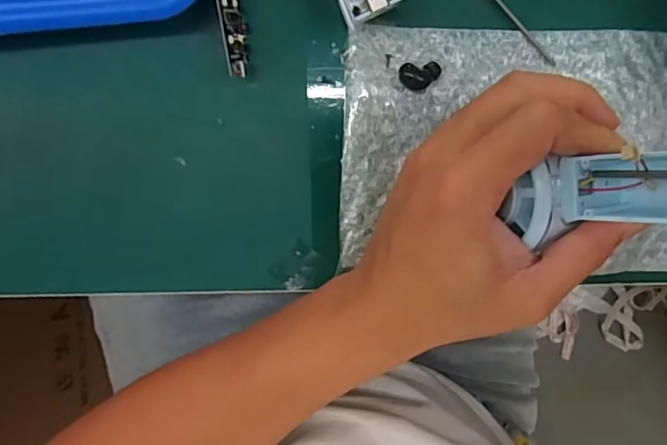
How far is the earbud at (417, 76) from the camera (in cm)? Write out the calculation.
Edges: (398, 74), (441, 74)
Physical span ≈ 2.1 cm
Span in pixels = 441 - 398 = 43 px
Focal length ≈ 530 px
Distance = focal length · physical span / span in pixels = 530 · 2.1 / 43 = 25.9 cm
